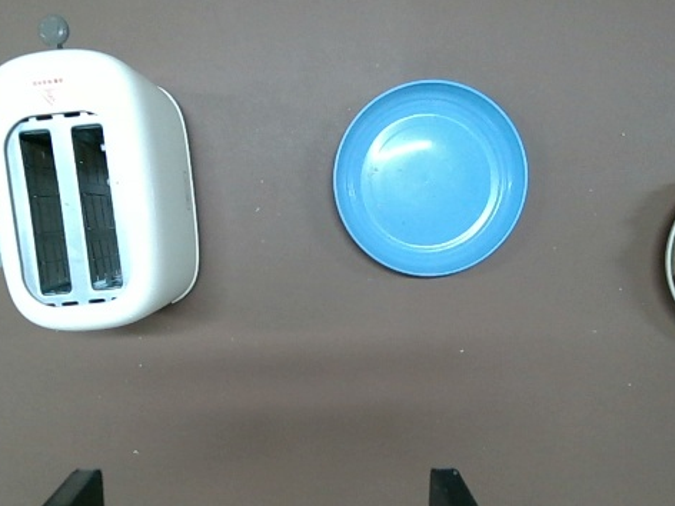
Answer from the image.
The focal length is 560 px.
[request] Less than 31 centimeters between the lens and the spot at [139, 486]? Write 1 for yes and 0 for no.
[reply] 0
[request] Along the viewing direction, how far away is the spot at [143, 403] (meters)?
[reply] The depth is 0.598 meters.
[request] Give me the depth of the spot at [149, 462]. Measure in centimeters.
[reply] I'd say 60.3 centimeters.
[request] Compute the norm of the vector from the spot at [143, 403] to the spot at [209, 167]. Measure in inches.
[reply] Estimated: 10.6 inches.
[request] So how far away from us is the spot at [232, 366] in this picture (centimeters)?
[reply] It's roughly 60.0 centimeters from the lens.
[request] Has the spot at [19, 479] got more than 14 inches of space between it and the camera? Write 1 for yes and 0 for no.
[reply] 1
